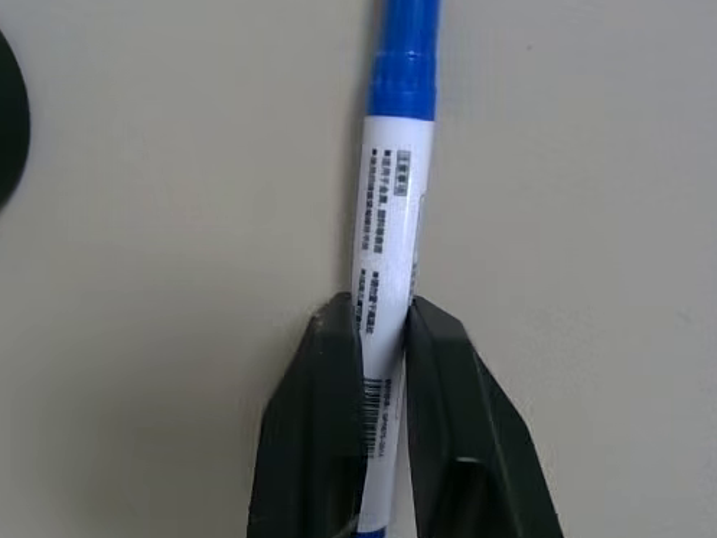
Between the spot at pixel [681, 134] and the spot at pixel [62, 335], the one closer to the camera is the spot at pixel [681, 134].
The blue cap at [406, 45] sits 0.113 m from the camera.
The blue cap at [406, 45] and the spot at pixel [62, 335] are 0.119 m apart.
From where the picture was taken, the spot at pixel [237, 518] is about 0.155 m away.
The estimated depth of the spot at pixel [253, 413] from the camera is 0.147 m.
